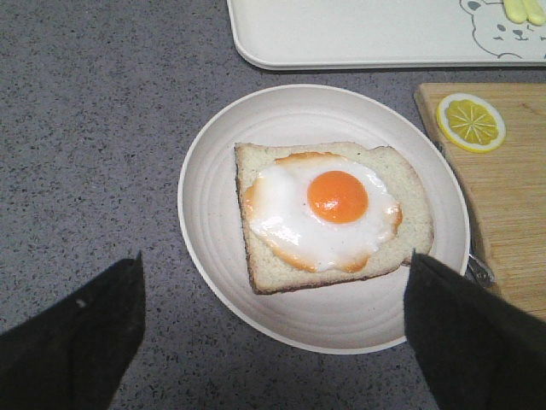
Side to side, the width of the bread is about 13.5 cm.
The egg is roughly 9.0 cm across.
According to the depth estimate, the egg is 27.8 cm from the camera.
